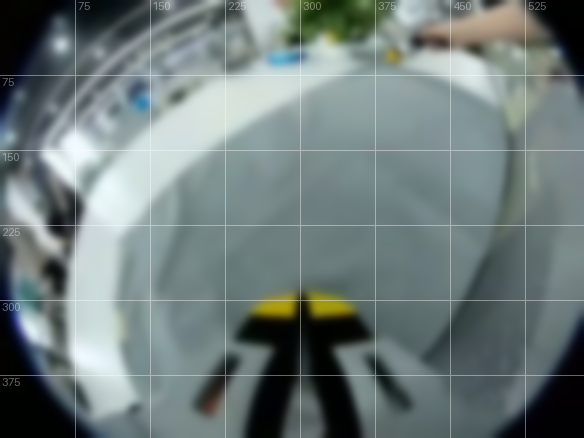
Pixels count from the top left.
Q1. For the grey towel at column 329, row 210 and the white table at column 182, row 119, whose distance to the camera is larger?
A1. the white table

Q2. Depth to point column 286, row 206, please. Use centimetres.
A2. 17.3 centimeters

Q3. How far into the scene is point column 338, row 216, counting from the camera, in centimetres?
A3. 15.4 centimeters

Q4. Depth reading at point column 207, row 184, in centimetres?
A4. 22.8 centimeters

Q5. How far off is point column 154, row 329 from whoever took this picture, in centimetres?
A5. 12.8 centimeters

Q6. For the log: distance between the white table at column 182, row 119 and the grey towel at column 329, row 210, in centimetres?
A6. 62.2 centimeters

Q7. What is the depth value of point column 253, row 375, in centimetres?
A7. 4.4 centimeters

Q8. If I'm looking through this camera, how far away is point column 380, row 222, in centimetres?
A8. 14.1 centimeters

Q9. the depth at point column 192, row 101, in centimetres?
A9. 64.1 centimeters

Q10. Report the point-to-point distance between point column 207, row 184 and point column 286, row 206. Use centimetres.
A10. 12.3 centimeters

